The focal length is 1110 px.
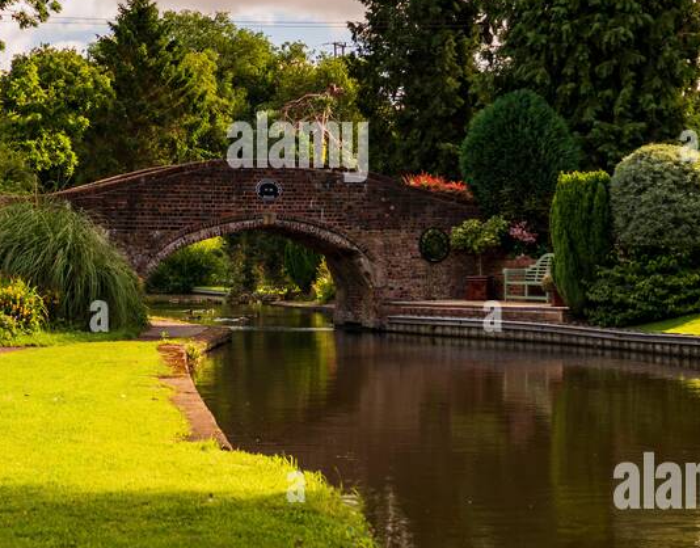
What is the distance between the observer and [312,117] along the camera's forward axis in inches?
1687

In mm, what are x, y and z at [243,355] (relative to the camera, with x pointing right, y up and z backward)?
(-2428, -1834, -25239)

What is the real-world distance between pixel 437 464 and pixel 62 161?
89.2ft

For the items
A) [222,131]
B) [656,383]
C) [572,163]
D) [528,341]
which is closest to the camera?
[656,383]

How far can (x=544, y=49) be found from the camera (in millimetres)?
36593

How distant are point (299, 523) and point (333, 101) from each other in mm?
35958

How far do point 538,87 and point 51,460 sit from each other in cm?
3027

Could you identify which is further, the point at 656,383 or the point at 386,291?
the point at 386,291

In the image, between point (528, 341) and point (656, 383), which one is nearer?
point (656, 383)

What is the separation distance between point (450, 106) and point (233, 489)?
35808mm

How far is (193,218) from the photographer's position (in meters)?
32.1

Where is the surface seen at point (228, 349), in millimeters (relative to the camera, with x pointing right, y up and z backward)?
(-2921, -1789, -26748)

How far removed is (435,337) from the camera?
31954 millimetres

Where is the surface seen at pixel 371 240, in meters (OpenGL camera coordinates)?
(0.66, 1.07, -34.91)

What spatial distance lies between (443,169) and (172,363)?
27156 mm

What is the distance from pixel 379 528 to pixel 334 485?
1.72 meters

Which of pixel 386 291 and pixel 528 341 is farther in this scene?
pixel 386 291

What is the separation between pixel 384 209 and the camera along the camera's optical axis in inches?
1371

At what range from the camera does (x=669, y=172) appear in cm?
2825

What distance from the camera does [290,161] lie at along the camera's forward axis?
33.6 metres

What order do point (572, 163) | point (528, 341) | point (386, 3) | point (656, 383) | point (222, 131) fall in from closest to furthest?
point (656, 383) → point (528, 341) → point (572, 163) → point (386, 3) → point (222, 131)

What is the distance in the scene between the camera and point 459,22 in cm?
4331

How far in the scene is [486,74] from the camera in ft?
128
